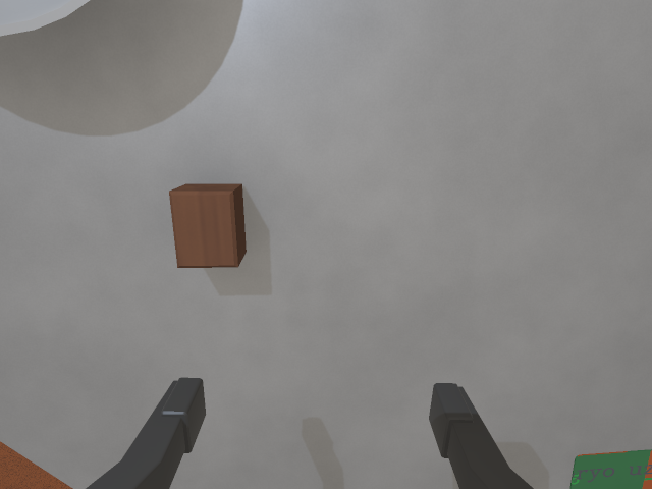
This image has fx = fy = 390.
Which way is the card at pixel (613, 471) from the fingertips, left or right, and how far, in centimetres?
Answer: Right 18.0 centimetres.
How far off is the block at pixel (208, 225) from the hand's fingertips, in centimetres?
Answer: 8.2 centimetres.
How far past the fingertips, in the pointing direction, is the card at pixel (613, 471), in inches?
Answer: 3.1 inches.
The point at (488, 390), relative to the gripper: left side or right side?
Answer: Right.
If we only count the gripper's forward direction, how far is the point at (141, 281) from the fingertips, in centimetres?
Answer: 7.5 centimetres.
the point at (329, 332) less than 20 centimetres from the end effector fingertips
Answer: Yes.
